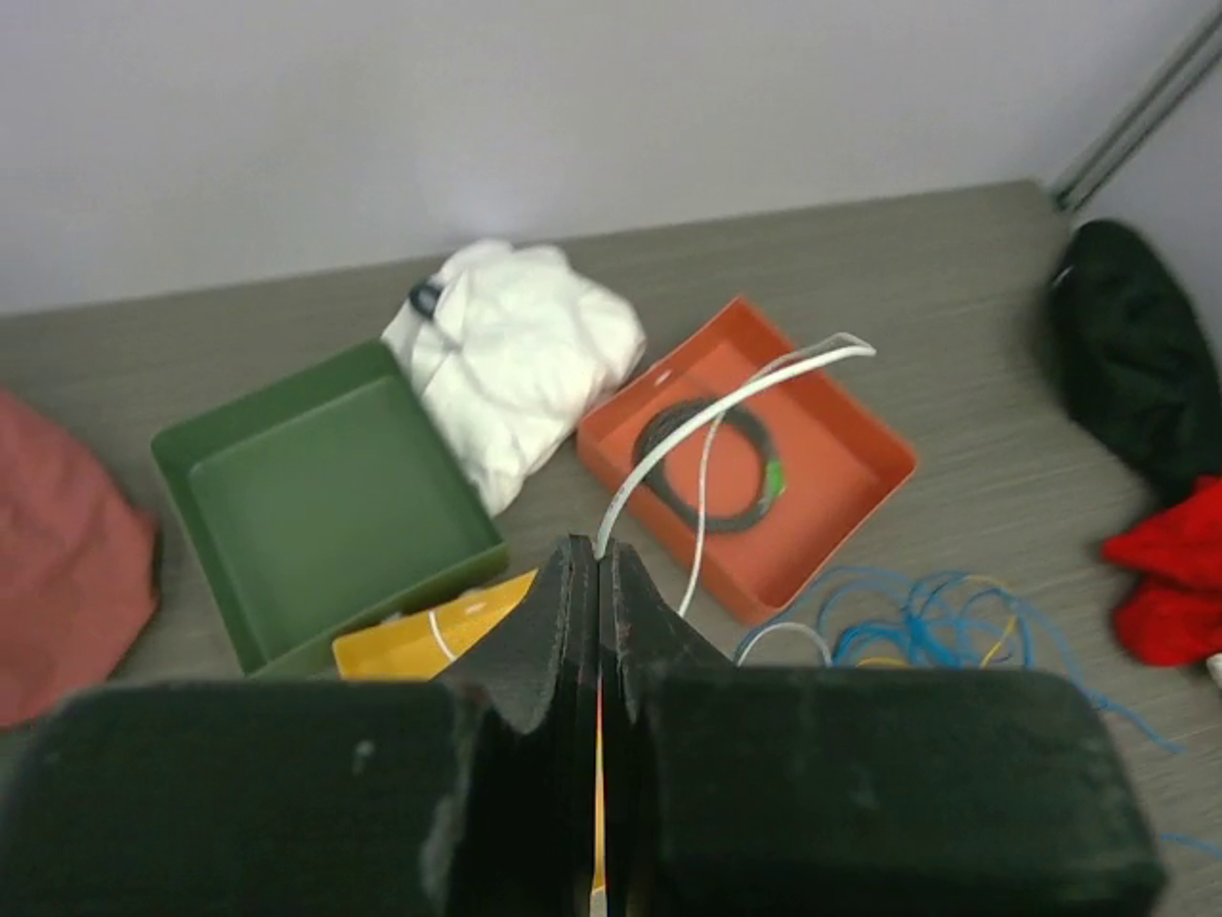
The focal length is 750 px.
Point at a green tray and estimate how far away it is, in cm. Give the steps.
Position in the image: (333, 514)
Edge pixels: (202, 567), (453, 458)
Apparent size = √((453 - 202)² + (567 - 458)²) = 274 px
Physical size ≈ 18.8 cm
Depth = focal length × physical size / apparent size = 750 × 18.8 / 274 = 51.5 cm
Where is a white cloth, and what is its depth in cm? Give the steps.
Position in the image: (527, 342)
Edge pixels: (441, 297), (576, 423)
Apparent size = √((576 - 441)² + (423 - 297)²) = 185 px
Physical size ≈ 14.7 cm
Depth = focal length × physical size / apparent size = 750 × 14.7 / 185 = 59.6 cm
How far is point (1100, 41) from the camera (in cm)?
64.5
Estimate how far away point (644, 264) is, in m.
0.701
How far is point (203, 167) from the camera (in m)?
0.536
